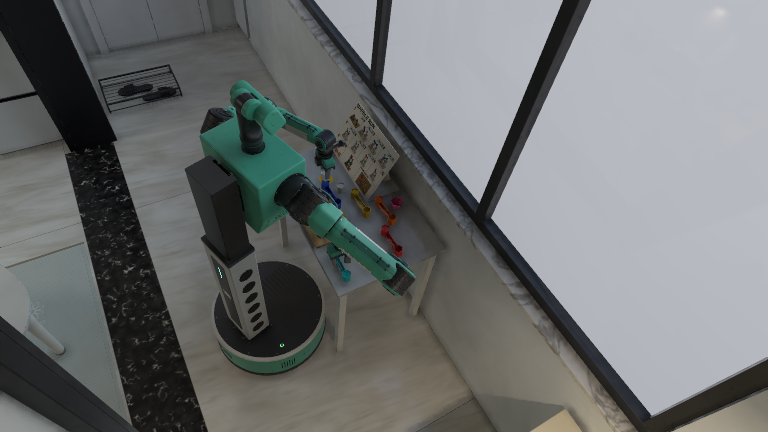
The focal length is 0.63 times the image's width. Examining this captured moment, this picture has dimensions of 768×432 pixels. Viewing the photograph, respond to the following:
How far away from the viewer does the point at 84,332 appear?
101.96 inches

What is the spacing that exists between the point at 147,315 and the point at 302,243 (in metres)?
0.956

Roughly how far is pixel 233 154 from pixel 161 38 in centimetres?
313.7

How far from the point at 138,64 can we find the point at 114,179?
1.236 m

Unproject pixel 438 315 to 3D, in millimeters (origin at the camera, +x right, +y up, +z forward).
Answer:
(297, -543, 2657)

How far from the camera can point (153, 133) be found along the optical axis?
11.499 feet

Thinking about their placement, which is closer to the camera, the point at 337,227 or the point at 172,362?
the point at 337,227

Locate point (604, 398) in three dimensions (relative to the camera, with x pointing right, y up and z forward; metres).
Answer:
(0.753, -0.623, 1.663)

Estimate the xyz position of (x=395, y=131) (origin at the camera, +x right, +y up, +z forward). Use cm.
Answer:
(5.6, 40.8, 235.4)

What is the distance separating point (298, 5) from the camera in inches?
115.37

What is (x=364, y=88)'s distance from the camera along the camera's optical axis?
2525mm

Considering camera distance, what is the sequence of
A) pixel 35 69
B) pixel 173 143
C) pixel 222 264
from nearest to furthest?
pixel 222 264 < pixel 35 69 < pixel 173 143

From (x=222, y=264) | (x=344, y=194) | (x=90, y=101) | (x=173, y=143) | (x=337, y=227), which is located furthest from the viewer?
(x=173, y=143)

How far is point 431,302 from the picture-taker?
8.798ft

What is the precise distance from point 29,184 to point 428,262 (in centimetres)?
264.5

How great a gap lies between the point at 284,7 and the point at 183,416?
2484mm

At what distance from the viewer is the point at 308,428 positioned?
2.420 meters

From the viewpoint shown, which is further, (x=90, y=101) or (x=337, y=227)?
(x=90, y=101)

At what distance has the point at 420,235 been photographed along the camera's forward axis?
2.311 m

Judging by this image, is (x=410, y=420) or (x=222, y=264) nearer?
(x=222, y=264)

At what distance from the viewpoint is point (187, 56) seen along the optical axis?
406.5 centimetres

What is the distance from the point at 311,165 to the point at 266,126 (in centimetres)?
102.1

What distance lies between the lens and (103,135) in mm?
3344
